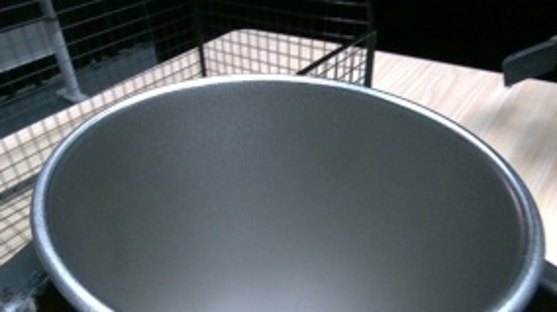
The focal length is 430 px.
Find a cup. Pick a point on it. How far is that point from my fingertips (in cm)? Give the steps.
Where the fingertips would meet: at (263, 240), depth ~ 11.4 cm
Cup: at (287, 228), depth ~ 12.2 cm
Forward = object depth - fingertip depth = 12.2 - 11.4 = 0.8 cm
Right of the fingertips ~ 0.7 cm
Down from the fingertips ~ -0.3 cm
Total distance = sqrt(forward**2 + right**2 + down**2) = sqrt(0.8**2 + 0.7**2 + (-0.3)**2) = 1.1 cm
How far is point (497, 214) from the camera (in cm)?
7.3
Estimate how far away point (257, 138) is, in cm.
10.7
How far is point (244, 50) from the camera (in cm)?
61.4
